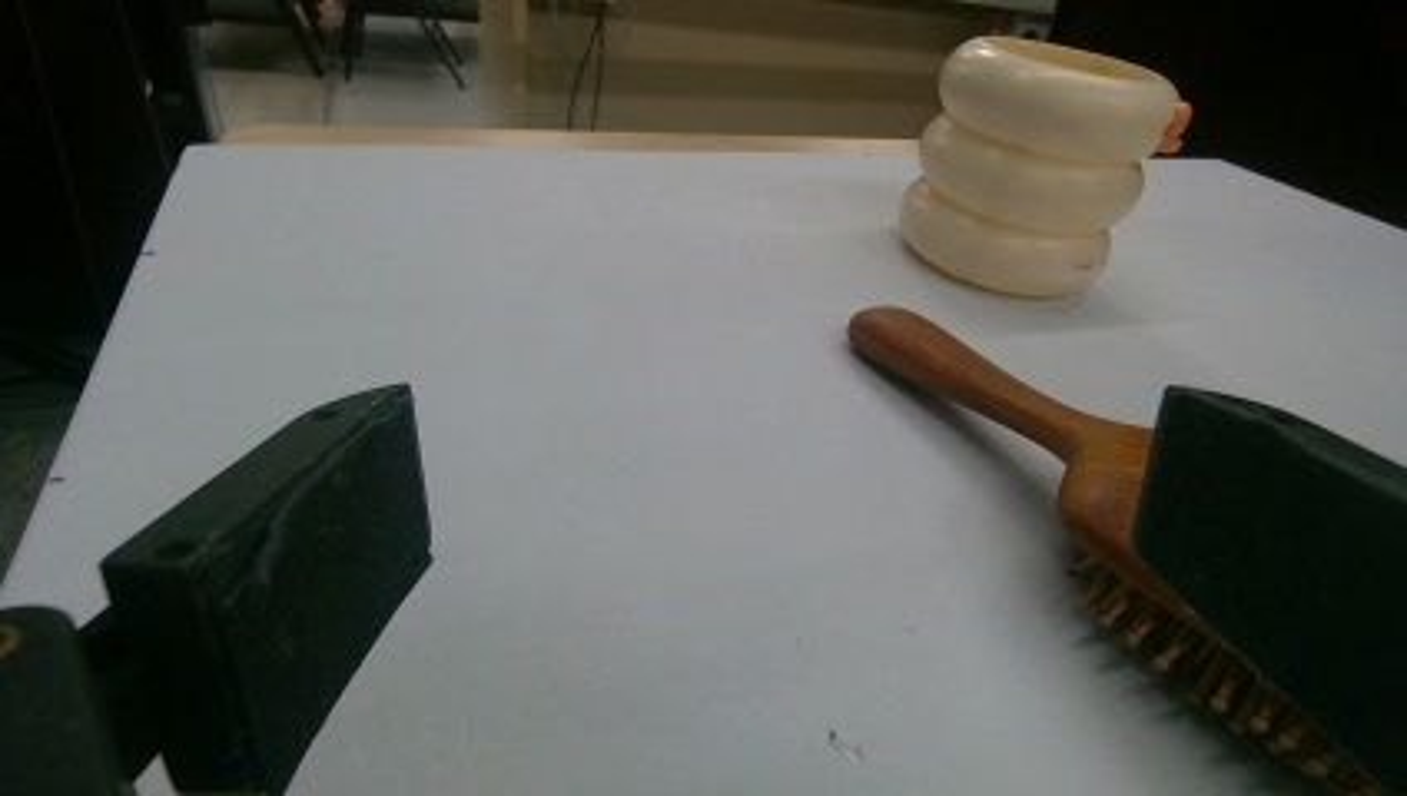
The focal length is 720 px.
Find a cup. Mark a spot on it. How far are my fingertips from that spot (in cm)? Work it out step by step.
Where the fingertips would meet: pixel (764, 445), depth ≈ 11.4 cm
Cup: pixel (1040, 164), depth ≈ 30.7 cm
Forward = object depth - fingertip depth = 30.7 - 11.4 = 19.3 cm
Right of the fingertips ≈ 13.5 cm
Down from the fingertips ≈ -10.8 cm
Straight-line distance = √(forward² + right² + down²) = √(19.3² + 13.5² + (-10.8)²) = 25.9 cm
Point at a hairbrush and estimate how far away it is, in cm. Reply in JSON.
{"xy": [1027, 412], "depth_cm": 22.2}
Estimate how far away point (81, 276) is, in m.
1.16
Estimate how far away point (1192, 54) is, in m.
1.17
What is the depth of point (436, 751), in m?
0.14
